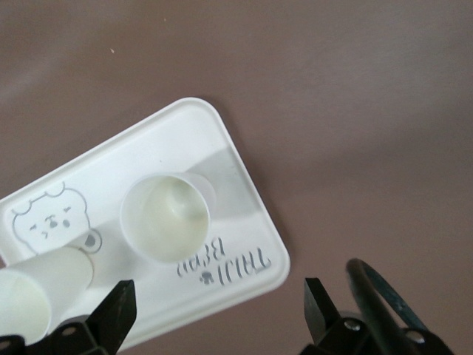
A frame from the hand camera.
1. Robot, how far are your fingertips from the cup at pixel (166, 210)? Tell me briefly.
roughly 15.4 cm
2. How far do the fingertips need to slide left or right to match up with the tray at pixel (69, 206)? Answer in a sentence.
I'd say 18.4 cm left.
3. Teleop check — nudging the hand 30 cm forward, would it still be short of the tray at pixel (69, 206)? Answer yes or no.
No
